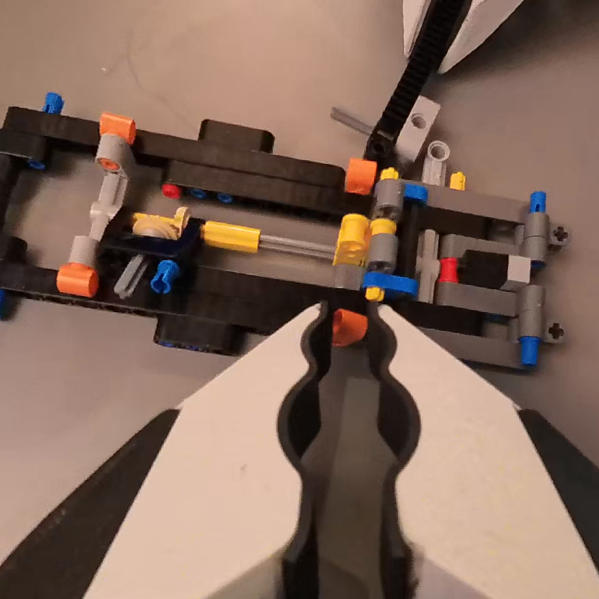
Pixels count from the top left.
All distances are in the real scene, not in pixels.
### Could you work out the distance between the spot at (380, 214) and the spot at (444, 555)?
10.4 centimetres

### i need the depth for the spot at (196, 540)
6.9 centimetres

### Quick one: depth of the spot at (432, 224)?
16.5 centimetres

